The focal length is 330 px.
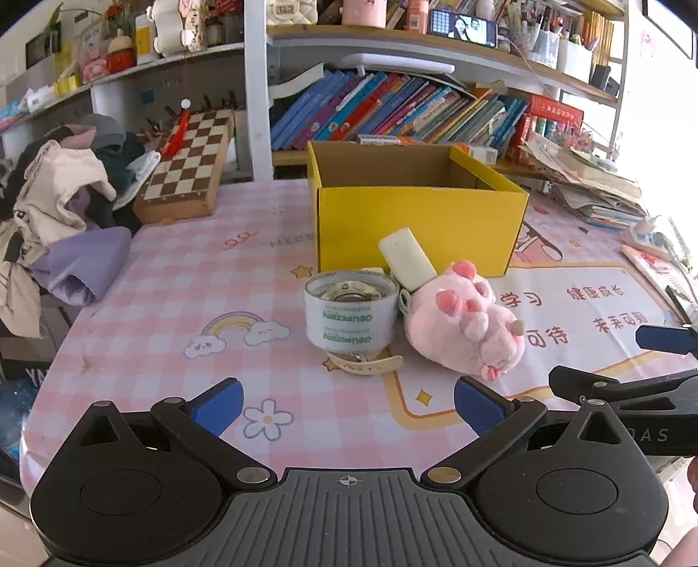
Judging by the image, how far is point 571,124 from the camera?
681 millimetres

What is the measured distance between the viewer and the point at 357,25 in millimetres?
457

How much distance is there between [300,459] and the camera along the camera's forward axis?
21.1 cm

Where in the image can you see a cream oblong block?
(408, 257)

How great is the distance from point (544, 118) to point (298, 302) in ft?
2.856

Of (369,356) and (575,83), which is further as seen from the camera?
(575,83)

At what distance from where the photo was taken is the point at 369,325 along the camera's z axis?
25.2 cm

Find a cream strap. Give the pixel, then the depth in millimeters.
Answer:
[367,364], 254 millimeters

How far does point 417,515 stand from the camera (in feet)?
0.157

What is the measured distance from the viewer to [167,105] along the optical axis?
0.702 m

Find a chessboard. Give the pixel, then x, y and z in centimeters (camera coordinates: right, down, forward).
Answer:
(188, 166), at (-28.8, -24.0, 49.3)

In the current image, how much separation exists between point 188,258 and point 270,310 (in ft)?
0.553

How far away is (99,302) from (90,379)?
0.429 feet

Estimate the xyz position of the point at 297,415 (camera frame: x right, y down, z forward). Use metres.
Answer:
(-0.041, 0.089, 0.240)

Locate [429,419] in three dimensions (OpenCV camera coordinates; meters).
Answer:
(0.062, 0.093, 0.239)

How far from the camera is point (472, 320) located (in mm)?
234

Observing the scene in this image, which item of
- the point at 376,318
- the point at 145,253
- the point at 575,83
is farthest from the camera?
the point at 575,83

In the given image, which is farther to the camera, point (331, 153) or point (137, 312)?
point (331, 153)

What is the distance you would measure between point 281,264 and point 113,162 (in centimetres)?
41.6

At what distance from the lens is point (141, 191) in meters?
0.465
